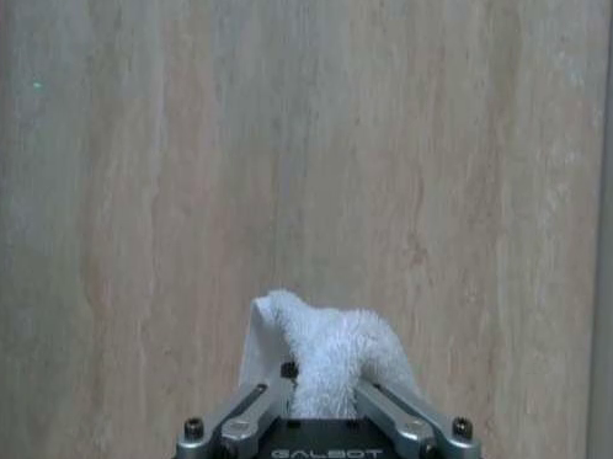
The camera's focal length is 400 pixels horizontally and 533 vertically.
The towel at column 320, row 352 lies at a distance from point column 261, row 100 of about 202 mm.
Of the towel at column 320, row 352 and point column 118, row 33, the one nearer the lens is the towel at column 320, row 352.
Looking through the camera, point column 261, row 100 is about 328 mm away.
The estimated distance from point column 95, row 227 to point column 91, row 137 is 57 mm.
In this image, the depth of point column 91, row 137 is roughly 331 mm.
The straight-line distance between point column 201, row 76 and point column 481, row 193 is 237 mm.
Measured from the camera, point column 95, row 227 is 328 mm away.
